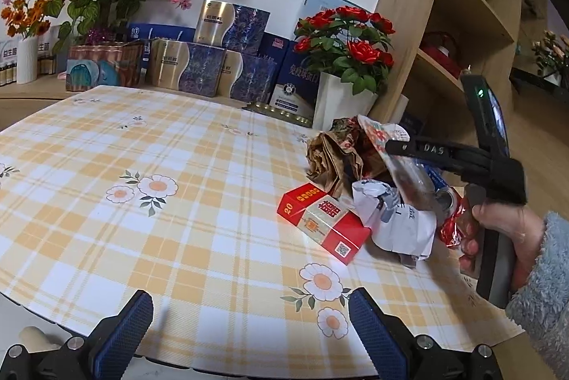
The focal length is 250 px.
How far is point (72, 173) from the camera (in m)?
0.203
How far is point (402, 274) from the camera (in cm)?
23.0
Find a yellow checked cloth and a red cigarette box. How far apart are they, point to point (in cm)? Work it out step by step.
Yellow checked cloth: at (129, 193), depth ≈ 20.7 cm
Red cigarette box: at (322, 220), depth ≈ 21.9 cm
Gap in the image plane ≈ 17.7 cm
Depth gap = 21.9 - 20.7 = 1.2 cm
Distance = √(gap in the image plane² + depth gap²) = √(17.7² + 1.2²) = 17.7 cm
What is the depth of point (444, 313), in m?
0.197
